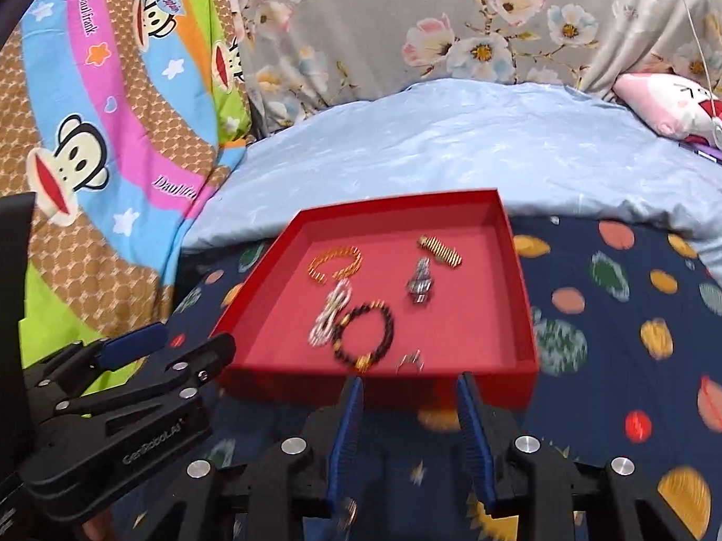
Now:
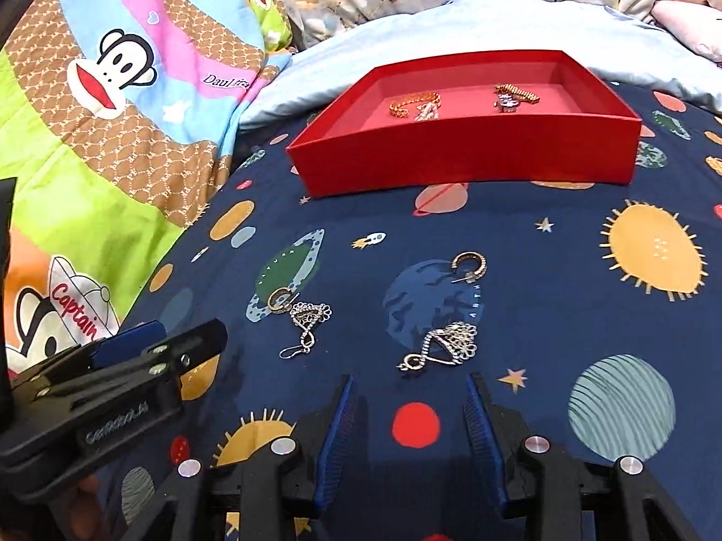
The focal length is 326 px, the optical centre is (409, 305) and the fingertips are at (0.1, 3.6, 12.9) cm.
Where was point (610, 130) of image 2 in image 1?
[502, 380]
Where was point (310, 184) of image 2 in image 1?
[224, 388]
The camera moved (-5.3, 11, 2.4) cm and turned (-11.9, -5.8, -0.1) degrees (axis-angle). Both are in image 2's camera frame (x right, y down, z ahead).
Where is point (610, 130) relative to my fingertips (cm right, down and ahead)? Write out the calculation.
Match in image 1: (502, 380)
Lens distortion: too large to triangulate
Depth: about 14.6 cm
Right of the camera: about 12.0 cm
Down from the camera: about -10.5 cm
From the fingertips = (right, down, depth) - fingertips = (12.0, -10.5, 14.6) - (0.1, 3.6, 12.9) = (11.9, -14.1, 1.7) cm
Between the fingers? no
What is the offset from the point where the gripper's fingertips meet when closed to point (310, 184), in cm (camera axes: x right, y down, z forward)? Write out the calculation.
Match in image 1: (224, 388)
Lens distortion: too large to triangulate
Depth: about 22.9 cm
Right of the camera: about -7.6 cm
Down from the camera: about -9.3 cm
From the fingertips = (right, down, depth) - fingertips = (-7.6, -9.3, 22.9) - (0.1, 3.6, 12.9) = (-7.7, -12.9, 10.0) cm
Between the fingers? no
